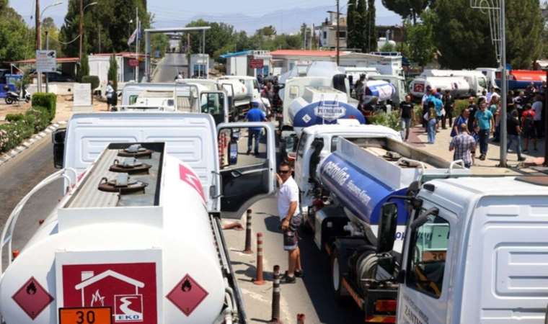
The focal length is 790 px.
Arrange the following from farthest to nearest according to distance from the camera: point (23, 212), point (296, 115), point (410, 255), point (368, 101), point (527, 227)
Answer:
point (368, 101)
point (296, 115)
point (23, 212)
point (410, 255)
point (527, 227)

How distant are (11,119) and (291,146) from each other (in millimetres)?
16396

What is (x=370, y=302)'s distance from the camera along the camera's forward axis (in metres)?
8.39

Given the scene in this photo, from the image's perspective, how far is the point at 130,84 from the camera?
21.3 metres

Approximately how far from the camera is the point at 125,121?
10.4m

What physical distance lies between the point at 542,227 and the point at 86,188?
349 centimetres

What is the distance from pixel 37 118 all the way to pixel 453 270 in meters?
30.3

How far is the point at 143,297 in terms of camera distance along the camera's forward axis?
5.02m

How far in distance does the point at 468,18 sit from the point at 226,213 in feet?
178

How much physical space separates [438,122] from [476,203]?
27716 millimetres

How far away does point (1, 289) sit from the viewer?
5031 millimetres

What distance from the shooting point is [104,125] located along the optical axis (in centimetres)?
1035

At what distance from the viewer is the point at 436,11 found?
6850 cm

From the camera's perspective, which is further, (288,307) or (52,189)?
(52,189)

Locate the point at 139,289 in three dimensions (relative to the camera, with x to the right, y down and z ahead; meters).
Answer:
(-0.85, 0.80, 5.00)

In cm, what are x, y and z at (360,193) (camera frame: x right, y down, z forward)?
(111, 40, 1023)

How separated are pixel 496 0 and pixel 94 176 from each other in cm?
4106

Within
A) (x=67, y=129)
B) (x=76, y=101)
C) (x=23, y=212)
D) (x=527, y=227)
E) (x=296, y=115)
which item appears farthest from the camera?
(x=76, y=101)

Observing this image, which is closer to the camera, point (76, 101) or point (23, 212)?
point (23, 212)

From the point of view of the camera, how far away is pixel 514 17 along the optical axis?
6166 centimetres

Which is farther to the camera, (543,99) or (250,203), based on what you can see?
(543,99)

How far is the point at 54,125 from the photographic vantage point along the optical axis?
121ft

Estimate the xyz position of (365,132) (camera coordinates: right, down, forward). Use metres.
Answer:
(1.65, -0.52, 14.26)
